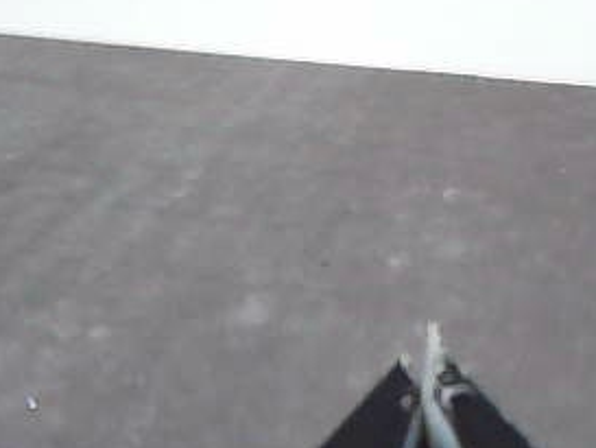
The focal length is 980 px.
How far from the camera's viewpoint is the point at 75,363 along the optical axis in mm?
484

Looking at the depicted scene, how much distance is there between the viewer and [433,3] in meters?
0.76

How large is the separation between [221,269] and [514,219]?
17.4cm

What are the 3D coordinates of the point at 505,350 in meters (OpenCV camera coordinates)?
(0.100, 0.062, 0.472)

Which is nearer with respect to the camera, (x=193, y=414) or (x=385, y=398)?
(x=385, y=398)

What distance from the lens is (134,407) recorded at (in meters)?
0.46

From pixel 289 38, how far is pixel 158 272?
0.32 metres

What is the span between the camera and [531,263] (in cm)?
53.5

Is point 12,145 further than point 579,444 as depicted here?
Yes

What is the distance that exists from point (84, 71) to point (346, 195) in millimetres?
293

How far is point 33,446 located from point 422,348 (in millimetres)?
178

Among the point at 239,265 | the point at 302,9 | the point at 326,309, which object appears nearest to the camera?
the point at 326,309

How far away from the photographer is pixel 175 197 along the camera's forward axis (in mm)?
617

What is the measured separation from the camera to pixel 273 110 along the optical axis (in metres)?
0.72

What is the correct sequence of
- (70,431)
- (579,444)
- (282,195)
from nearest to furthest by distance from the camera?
(579,444), (70,431), (282,195)

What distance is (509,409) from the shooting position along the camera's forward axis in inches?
17.19

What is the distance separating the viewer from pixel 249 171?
642 mm

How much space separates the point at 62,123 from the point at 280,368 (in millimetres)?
321

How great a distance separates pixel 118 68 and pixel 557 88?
0.35 metres

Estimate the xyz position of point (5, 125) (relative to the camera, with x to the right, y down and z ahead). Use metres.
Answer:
(-0.200, -0.069, 0.715)

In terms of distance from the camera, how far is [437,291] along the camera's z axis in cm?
51.7

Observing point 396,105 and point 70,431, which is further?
point 396,105

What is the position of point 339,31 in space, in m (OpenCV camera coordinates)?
(0.033, -0.156, 0.795)
